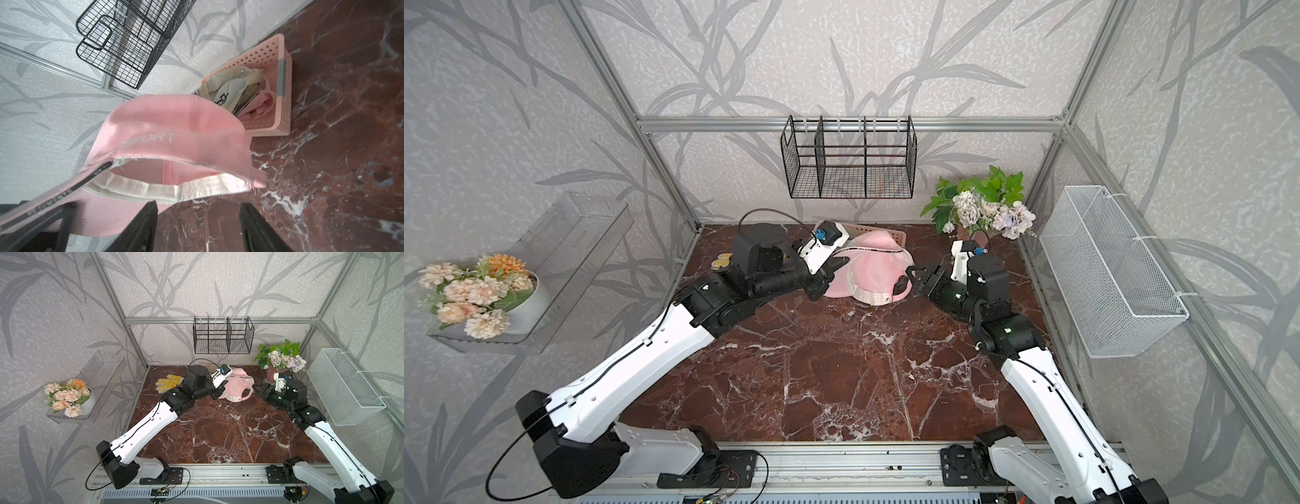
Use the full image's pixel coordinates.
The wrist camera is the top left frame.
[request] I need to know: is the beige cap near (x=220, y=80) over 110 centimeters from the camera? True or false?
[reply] False
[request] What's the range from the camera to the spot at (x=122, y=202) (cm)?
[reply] Estimated at 19.9 centimeters.
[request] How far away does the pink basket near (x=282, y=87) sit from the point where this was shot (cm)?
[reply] The depth is 28.2 centimeters.
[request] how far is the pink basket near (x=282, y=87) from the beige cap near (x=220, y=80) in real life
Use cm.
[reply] It's about 21.5 centimeters.
